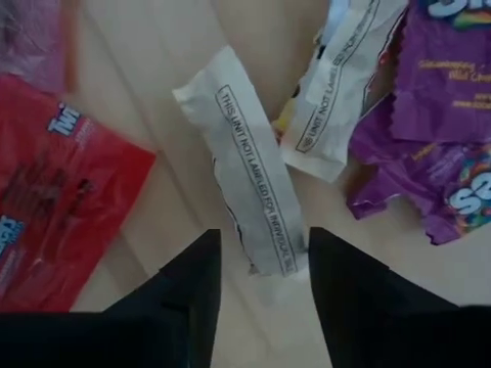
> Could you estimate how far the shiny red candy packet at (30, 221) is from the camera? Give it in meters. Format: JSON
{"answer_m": 0.111}
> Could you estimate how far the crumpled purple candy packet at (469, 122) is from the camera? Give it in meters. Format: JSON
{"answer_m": 0.112}
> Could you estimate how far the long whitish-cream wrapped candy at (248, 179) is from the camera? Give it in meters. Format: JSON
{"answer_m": 0.100}
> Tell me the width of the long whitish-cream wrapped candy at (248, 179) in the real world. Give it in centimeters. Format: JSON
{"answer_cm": 2.1}
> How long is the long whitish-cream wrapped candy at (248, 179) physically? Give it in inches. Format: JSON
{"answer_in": 2.8}
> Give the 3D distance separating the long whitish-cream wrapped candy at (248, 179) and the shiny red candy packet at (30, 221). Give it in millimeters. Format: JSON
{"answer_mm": 74}
